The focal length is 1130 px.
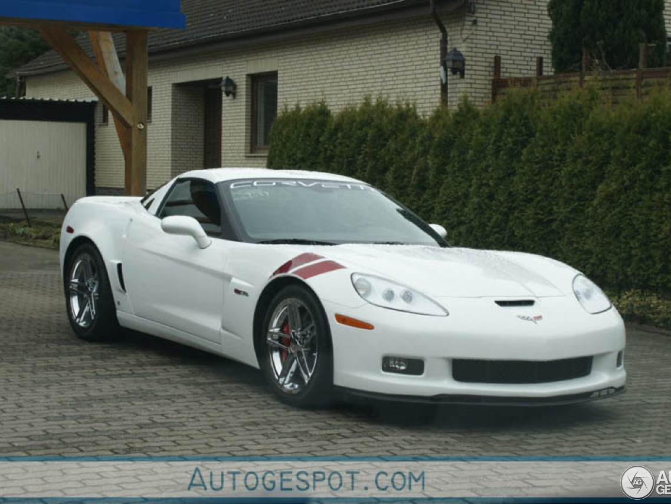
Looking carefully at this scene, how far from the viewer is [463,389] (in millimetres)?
6050

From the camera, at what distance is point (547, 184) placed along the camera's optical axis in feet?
40.4

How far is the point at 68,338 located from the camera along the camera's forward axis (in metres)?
9.08

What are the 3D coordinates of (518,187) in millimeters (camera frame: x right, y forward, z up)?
(2047, 12651, 720)

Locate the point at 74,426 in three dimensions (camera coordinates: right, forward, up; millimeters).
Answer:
(-1394, 6017, -931)

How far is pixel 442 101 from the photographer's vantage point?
59.3ft

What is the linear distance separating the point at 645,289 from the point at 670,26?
1117 cm

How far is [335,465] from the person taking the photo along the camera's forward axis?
5.35 metres

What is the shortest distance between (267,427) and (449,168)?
26.1 ft

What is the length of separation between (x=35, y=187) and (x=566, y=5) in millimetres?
16888

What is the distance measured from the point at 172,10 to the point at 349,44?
29.7 ft

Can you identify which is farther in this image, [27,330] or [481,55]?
[481,55]

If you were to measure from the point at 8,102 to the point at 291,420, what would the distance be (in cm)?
2497

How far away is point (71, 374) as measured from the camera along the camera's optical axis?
7511mm

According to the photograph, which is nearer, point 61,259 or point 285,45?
point 61,259

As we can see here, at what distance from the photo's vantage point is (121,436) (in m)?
5.82

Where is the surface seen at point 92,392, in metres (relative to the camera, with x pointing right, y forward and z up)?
(-1.50, 6.96, -0.86)

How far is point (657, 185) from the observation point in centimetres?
1091

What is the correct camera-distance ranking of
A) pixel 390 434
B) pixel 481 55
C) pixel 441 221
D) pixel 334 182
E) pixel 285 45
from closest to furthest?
pixel 390 434 → pixel 334 182 → pixel 441 221 → pixel 481 55 → pixel 285 45

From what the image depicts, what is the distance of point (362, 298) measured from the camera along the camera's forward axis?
20.4 ft

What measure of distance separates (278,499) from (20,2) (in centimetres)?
852

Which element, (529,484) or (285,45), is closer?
(529,484)

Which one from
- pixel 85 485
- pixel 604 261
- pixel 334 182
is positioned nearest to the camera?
pixel 85 485
